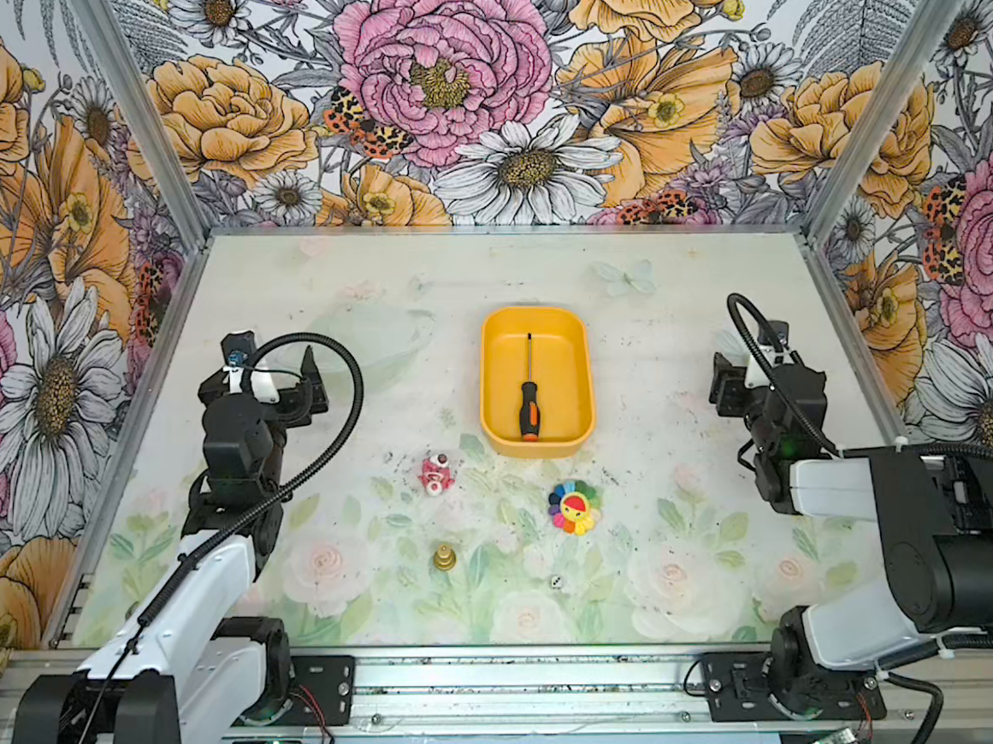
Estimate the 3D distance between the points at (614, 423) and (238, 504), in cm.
55.3
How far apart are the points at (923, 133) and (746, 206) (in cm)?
32.2
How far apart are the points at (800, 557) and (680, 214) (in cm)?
65.0
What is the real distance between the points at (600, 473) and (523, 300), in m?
0.334
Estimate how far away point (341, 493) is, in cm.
91.2
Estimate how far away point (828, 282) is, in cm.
122.7
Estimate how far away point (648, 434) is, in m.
0.968
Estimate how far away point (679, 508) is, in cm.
89.8
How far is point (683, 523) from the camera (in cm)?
88.3
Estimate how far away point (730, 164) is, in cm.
117.0
